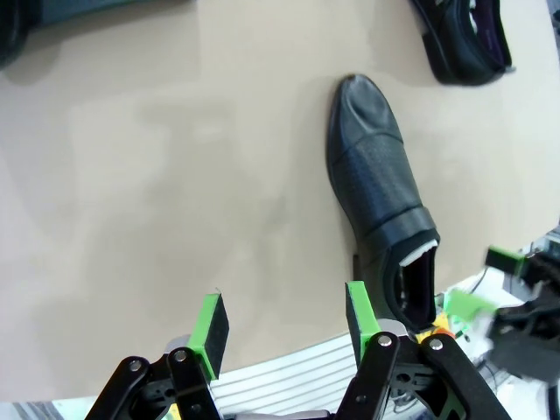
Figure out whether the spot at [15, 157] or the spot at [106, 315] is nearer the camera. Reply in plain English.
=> Pretty sure it's the spot at [15, 157].
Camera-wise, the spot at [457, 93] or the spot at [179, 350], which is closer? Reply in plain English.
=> Going with the spot at [179, 350].
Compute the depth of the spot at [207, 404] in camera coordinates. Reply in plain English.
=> I'd estimate 3.1 inches.
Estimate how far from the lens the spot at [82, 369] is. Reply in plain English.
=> It's roughly 11.3 inches from the lens.
